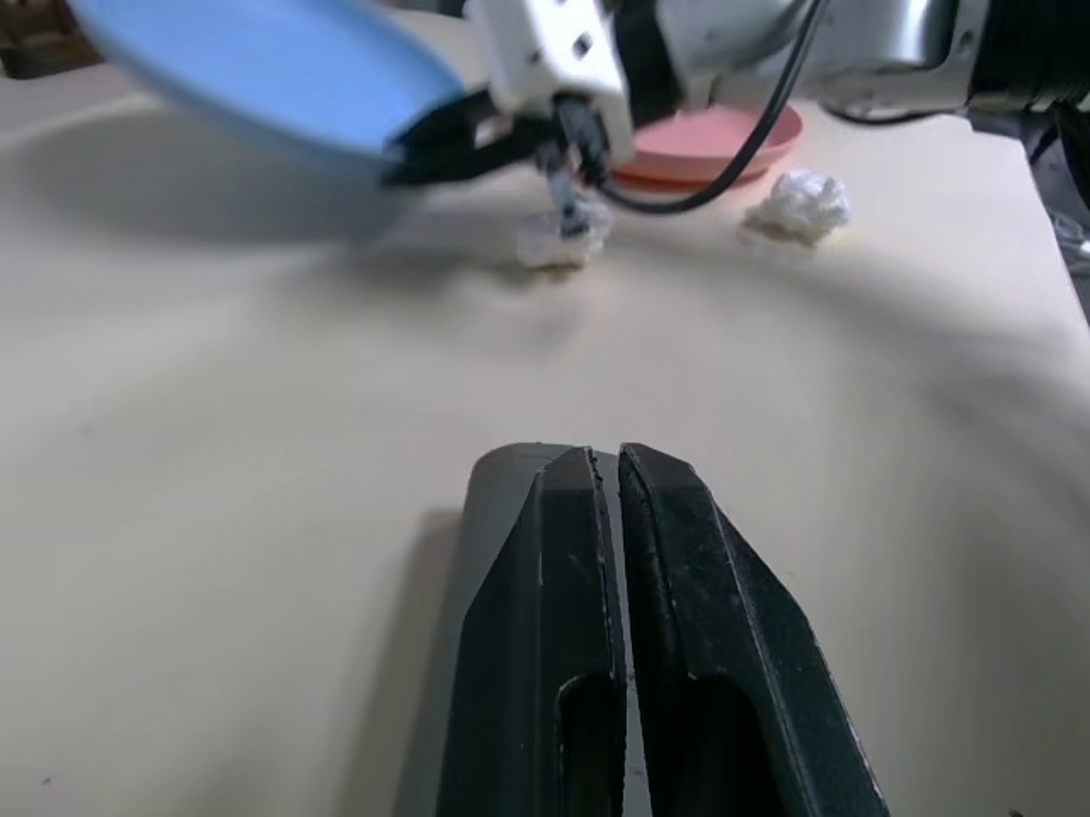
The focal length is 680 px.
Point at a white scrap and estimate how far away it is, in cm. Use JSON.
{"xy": [808, 205], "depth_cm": 35.7}
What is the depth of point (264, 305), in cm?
27.1
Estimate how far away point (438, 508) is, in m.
0.200
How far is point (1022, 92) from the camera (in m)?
0.252
